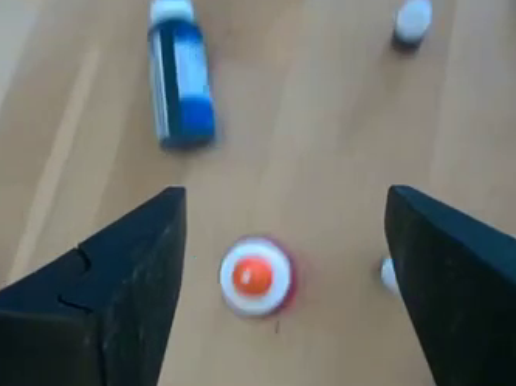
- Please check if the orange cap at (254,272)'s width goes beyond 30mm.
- Nope.
